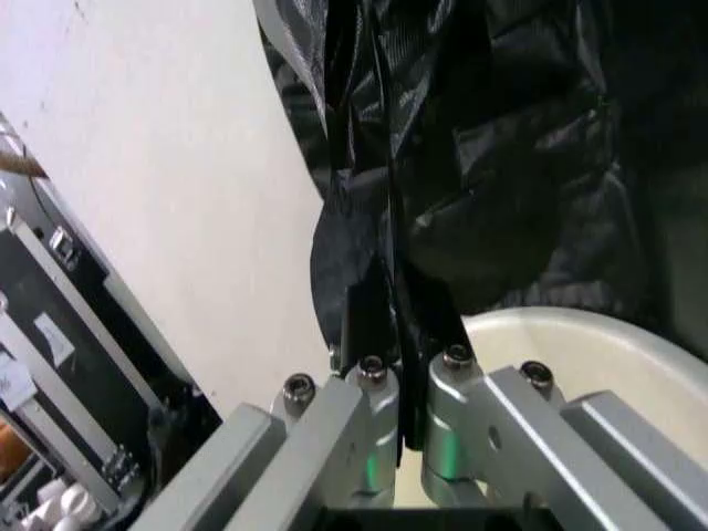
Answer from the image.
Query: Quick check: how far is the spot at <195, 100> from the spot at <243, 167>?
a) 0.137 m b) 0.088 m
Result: b) 0.088 m
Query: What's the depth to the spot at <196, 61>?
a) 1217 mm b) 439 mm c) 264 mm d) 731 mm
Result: b) 439 mm
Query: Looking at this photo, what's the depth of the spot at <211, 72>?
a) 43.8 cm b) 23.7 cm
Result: a) 43.8 cm
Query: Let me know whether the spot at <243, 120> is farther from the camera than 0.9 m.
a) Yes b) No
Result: b) No
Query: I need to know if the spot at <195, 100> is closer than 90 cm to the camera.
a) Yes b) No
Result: a) Yes
